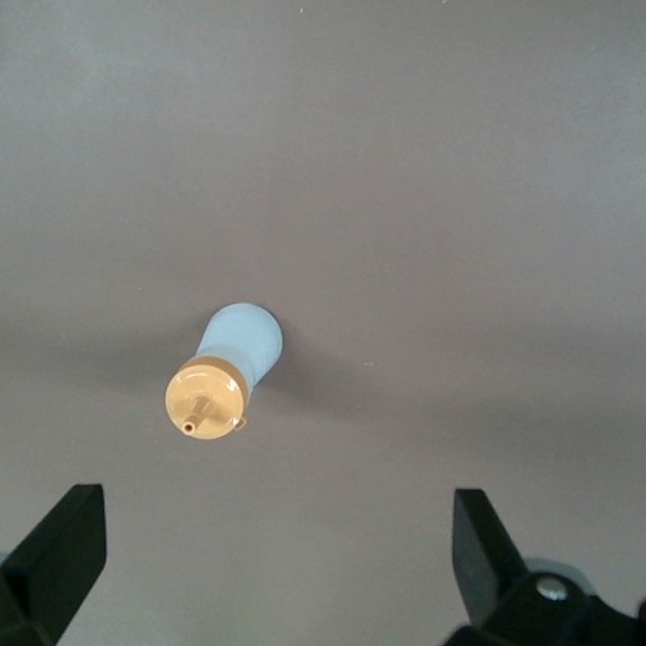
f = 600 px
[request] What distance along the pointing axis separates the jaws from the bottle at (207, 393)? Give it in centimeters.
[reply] 22.5
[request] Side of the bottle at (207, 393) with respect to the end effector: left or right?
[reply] left
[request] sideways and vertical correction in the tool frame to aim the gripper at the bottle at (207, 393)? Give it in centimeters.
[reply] left by 6.3; down by 3.8
